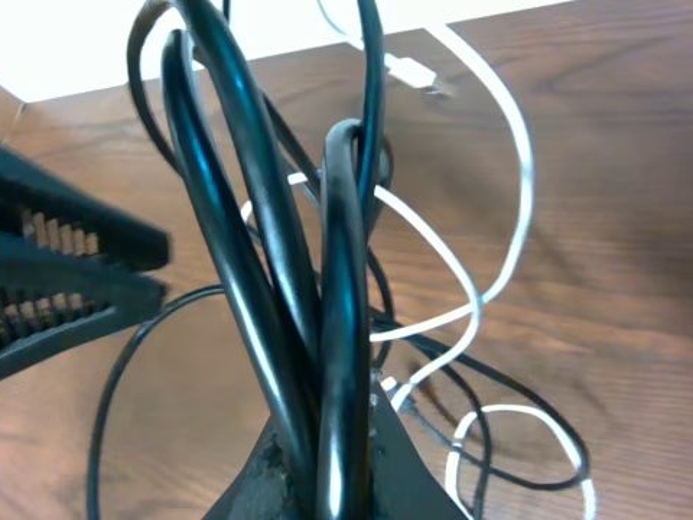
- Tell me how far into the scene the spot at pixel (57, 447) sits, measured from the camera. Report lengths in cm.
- Somewhere near 50.2 centimetres.
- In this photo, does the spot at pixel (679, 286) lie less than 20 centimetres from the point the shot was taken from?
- No
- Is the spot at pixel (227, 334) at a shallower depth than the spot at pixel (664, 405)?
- No
